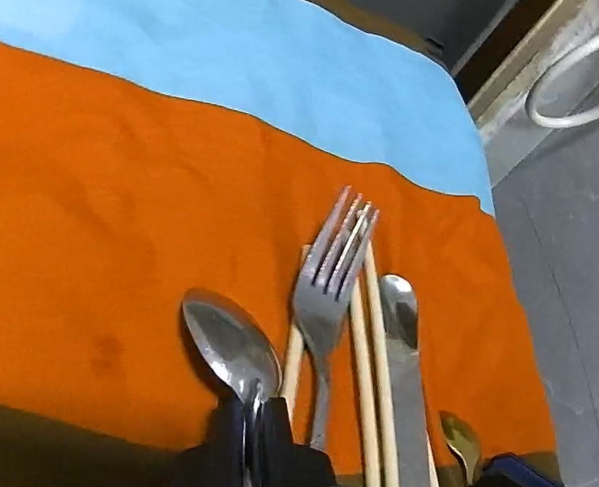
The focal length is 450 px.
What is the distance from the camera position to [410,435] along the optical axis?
0.478ft

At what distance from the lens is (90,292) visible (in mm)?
124

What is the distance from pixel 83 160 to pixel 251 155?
7.2 cm

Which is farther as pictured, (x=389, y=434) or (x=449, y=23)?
(x=449, y=23)

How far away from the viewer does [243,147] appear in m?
0.194

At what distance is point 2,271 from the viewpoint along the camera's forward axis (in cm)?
11.2

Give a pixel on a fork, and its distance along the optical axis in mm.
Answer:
(334,293), 167 mm

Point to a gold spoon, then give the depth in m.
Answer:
(457, 432), 0.164 m

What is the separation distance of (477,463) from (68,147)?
202 mm

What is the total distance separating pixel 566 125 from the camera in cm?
65.4

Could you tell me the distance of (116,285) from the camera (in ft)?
0.425

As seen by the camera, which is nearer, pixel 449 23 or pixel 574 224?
pixel 574 224

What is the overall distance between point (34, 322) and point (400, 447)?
124mm

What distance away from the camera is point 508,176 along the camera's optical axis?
85.0 cm

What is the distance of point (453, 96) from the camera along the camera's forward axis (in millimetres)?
337

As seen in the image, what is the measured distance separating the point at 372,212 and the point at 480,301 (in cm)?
7.8

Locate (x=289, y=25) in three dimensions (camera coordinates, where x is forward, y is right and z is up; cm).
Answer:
(27.2, -0.4, 14.3)

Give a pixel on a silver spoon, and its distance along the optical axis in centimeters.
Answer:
(231,348), 12.5 centimeters

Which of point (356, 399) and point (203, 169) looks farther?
point (203, 169)

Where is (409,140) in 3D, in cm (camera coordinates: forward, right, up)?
(26.8, 6.8, 6.3)

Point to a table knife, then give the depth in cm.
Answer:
[404,374], 16.3 cm

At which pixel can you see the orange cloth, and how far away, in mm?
(0, 226), 119 mm
